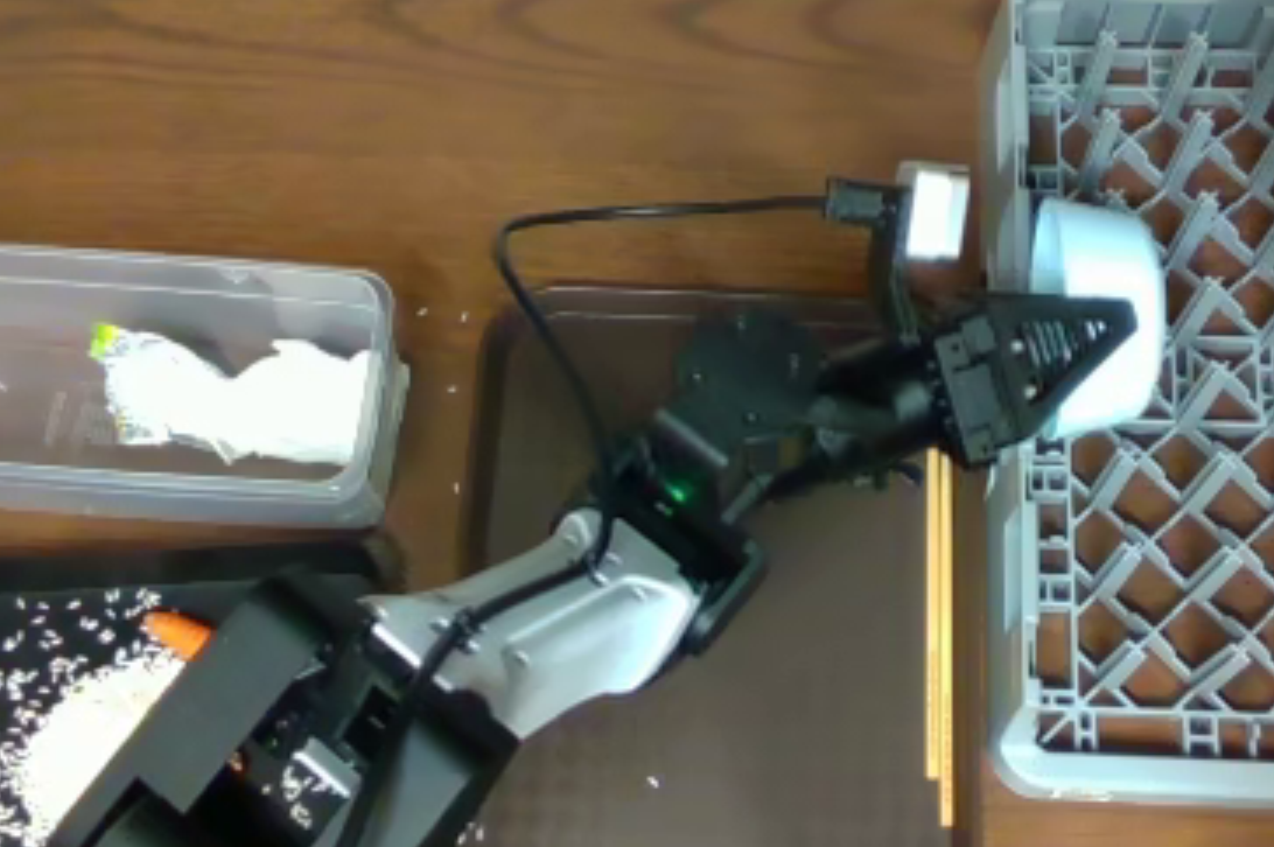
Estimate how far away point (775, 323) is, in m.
0.615
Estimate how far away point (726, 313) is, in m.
0.618
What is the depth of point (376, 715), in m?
0.495
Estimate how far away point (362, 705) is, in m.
0.496
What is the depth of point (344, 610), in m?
0.491
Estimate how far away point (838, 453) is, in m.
0.682
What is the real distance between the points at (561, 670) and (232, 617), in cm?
12.5
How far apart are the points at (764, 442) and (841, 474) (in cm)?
9.6
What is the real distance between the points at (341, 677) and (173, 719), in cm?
5.1
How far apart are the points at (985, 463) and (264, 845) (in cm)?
33.0
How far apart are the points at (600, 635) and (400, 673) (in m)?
0.107
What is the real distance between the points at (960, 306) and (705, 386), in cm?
13.0
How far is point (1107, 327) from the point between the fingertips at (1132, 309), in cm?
1.5
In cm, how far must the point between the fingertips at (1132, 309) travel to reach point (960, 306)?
8.8
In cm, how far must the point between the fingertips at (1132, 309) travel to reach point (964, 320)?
9.9
